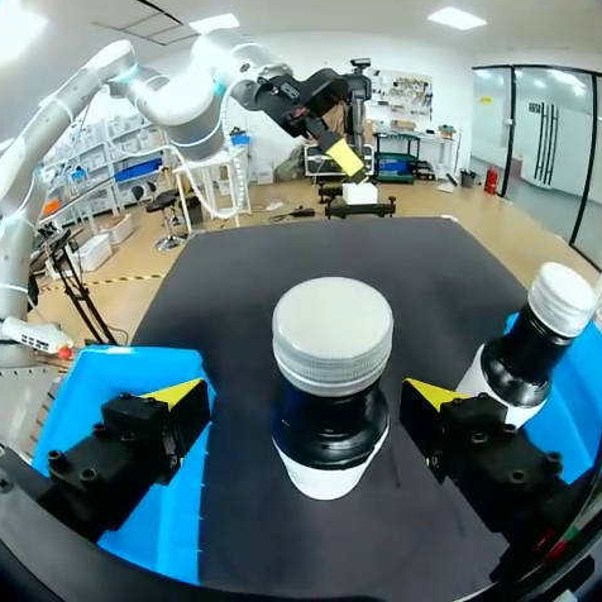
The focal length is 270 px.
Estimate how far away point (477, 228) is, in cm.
239.0
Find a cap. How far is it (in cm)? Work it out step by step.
Position in the image: (333, 323)
Opposite edges: (273, 337), (391, 337)
Span in the image = 391 - 273 = 118 px
Actual span ≈ 3.6 cm
Distance = focal length · actual span / span in the image = 270 · 3.6 / 118 = 8.2 cm
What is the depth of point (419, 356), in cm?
30.6
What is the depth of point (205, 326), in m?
0.355
